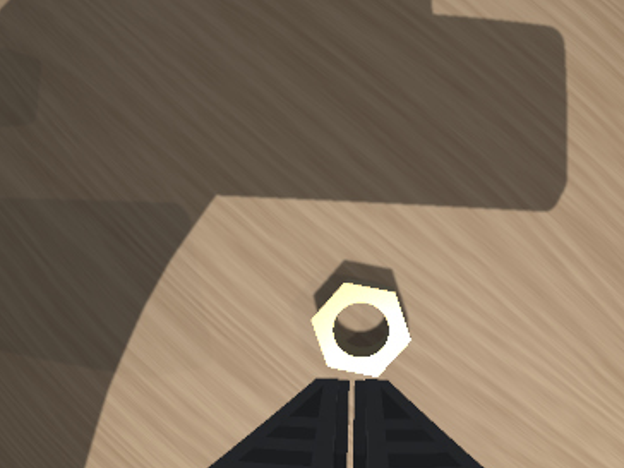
Tell me the distance from the viewpoint to the point at column 16, row 383. (Unit: m) Roughly is fine.
That's 0.27 metres.
camera to the nut at column 357, row 354 distance pls
(Unit: m) Roughly is fine.
0.22 metres or so.
How far does the point at column 474, row 331 lie from the point of view of this shot in m? Roughly is fine.
I'd say 0.23 metres.
Quick check: how far is the nut at column 357, row 354 from the point at column 62, row 67 in m? Roughly is fine.
It comes to 0.23 metres.
For my depth test, please say which of the point at column 523, row 402 and the point at column 62, row 67 is the farther object.
It would be the point at column 62, row 67.
